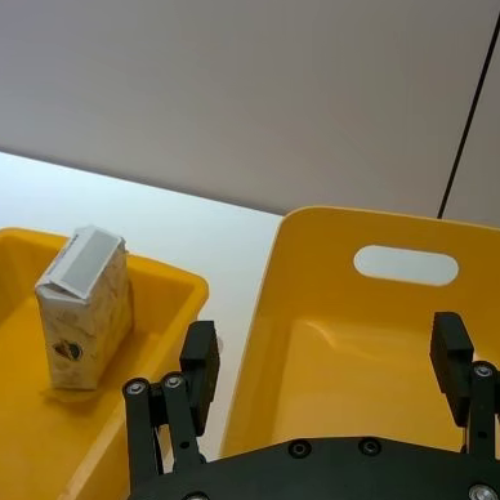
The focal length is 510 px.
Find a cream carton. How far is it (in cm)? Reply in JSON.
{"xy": [84, 290], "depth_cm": 30.5}
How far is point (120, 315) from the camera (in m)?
0.37
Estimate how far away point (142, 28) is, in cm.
46.2
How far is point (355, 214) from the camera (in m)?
0.37
